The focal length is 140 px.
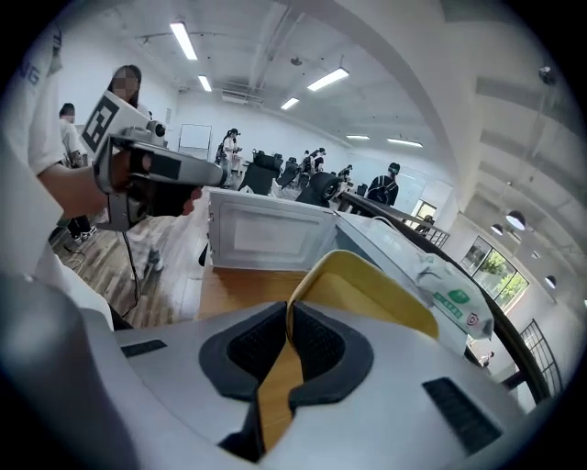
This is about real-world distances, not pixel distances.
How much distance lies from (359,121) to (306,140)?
2.31 m

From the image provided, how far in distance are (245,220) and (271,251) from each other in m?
0.14

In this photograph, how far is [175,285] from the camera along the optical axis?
0.99 meters

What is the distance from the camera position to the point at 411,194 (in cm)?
390.3

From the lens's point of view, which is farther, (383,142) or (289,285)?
(383,142)

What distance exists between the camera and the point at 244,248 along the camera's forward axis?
1.339ft

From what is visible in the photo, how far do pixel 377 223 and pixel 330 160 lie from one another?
20.290 ft

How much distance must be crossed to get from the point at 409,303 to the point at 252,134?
6.03 metres

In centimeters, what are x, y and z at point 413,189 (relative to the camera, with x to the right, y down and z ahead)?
(427.3, -152.3, 383.4)

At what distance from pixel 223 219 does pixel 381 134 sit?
6.68 metres

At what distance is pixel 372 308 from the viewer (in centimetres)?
12.9

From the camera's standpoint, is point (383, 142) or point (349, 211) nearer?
point (349, 211)

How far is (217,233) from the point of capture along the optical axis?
1.169ft

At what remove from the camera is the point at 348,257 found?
5.64 inches

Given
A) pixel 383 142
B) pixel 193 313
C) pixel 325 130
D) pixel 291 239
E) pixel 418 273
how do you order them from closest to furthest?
pixel 418 273 < pixel 291 239 < pixel 193 313 < pixel 383 142 < pixel 325 130

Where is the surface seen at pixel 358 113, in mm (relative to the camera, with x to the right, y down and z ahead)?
(2405, -4310, 3795)

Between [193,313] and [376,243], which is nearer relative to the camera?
[376,243]

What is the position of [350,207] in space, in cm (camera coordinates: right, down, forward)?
(47.8, -20.2, 105.8)

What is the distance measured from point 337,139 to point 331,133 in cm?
37.6

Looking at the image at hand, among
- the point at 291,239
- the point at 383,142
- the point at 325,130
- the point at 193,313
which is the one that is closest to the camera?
the point at 291,239

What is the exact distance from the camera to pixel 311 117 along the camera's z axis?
465.3cm

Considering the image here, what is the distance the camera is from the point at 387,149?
4.23 meters

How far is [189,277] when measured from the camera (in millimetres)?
1121
